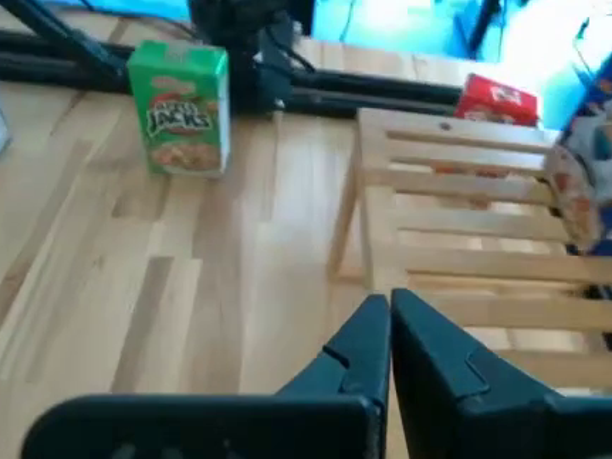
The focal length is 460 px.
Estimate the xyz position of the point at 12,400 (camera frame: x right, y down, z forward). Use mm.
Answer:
(-196, 114, 325)

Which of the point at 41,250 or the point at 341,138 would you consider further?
the point at 341,138

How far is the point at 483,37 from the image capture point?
253.2 centimetres

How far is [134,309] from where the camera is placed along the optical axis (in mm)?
376

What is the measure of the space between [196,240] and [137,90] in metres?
0.14

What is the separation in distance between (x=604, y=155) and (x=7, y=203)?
0.47 metres

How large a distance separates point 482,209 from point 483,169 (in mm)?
30

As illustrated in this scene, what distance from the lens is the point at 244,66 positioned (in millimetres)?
515

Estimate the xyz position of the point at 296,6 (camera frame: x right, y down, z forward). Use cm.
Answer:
(-1.7, -41.2, 84.9)

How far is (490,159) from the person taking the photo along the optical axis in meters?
0.27

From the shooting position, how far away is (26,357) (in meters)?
0.34

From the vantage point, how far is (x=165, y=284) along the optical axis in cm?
39.3

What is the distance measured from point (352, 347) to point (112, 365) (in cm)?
32.0

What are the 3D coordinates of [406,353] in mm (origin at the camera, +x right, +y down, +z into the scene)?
(18, 22, 82)

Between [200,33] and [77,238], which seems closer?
[77,238]

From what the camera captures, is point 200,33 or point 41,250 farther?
point 200,33

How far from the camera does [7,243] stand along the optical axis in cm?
40.4

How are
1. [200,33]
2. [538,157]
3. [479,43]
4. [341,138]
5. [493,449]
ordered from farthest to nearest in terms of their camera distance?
[479,43] → [341,138] → [200,33] → [538,157] → [493,449]

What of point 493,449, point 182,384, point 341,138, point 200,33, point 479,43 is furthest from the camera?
point 479,43

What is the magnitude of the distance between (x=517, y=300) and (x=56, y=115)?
49.8 centimetres

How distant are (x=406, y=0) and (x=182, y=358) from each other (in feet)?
9.97

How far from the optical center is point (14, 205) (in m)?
0.43

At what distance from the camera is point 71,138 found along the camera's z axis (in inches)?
19.35
